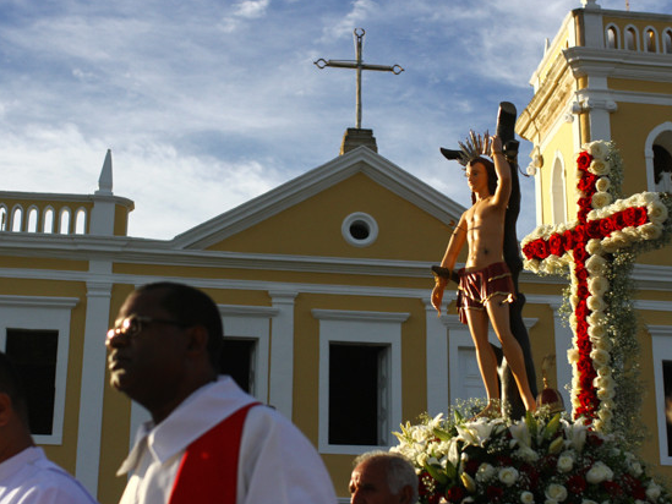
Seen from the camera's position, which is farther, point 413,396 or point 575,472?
point 413,396

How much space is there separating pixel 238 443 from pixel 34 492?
942 millimetres

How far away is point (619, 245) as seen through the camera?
8.45m

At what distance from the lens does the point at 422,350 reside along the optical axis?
680 inches

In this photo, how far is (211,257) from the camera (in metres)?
17.3

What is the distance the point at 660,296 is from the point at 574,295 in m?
10.1

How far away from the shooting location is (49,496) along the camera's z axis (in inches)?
126

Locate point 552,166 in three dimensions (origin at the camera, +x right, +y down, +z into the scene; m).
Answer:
(4.13, -1.62, 20.53)

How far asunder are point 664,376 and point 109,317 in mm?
9092

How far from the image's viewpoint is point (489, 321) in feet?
27.2

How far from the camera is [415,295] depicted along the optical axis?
57.5 ft

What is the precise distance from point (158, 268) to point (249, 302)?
5.11 ft

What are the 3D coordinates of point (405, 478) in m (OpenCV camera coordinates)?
(0.32, 1.06, 5.03)

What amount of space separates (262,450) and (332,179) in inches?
619

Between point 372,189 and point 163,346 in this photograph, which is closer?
point 163,346

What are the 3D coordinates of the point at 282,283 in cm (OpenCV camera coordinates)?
(-87, 50, 1736)

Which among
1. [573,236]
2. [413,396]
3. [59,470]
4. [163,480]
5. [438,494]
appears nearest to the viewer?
[163,480]

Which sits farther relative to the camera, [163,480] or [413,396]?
[413,396]

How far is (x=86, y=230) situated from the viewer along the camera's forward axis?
1726cm

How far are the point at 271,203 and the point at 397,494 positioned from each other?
42.7 ft

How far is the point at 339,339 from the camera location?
17.2 m

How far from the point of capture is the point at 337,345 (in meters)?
17.4

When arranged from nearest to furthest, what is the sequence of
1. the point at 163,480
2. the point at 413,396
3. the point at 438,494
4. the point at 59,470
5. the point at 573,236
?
1. the point at 163,480
2. the point at 59,470
3. the point at 438,494
4. the point at 573,236
5. the point at 413,396
